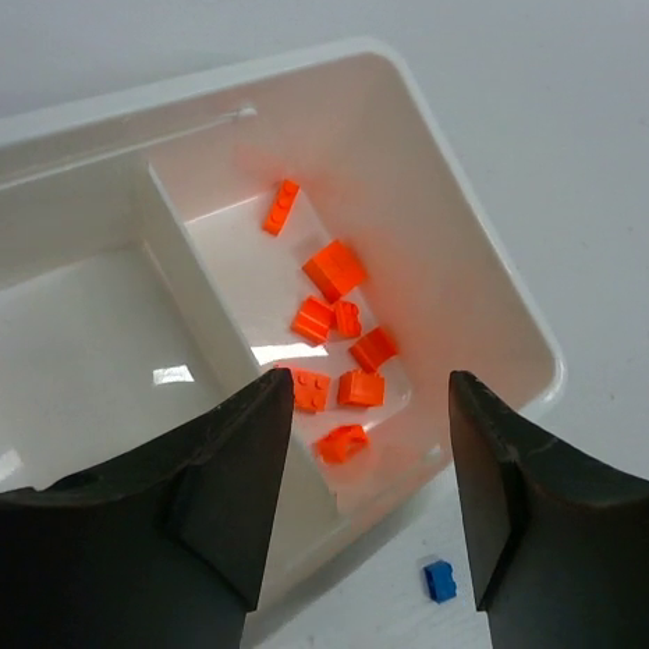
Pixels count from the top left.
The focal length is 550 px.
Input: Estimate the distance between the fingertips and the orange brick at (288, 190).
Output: 0.134 meters
